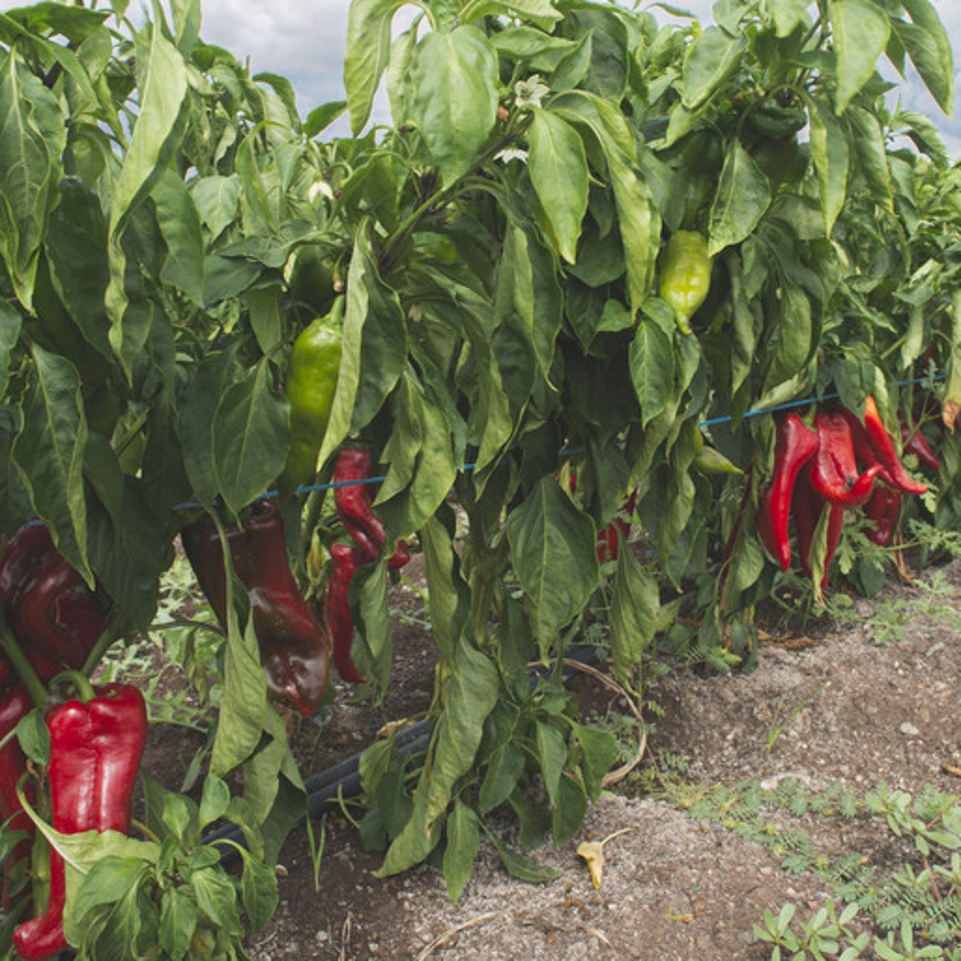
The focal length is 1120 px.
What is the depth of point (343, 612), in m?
2.197
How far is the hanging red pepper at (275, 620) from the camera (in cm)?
165.1
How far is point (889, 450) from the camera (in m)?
2.844
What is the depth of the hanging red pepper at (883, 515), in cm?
332.9
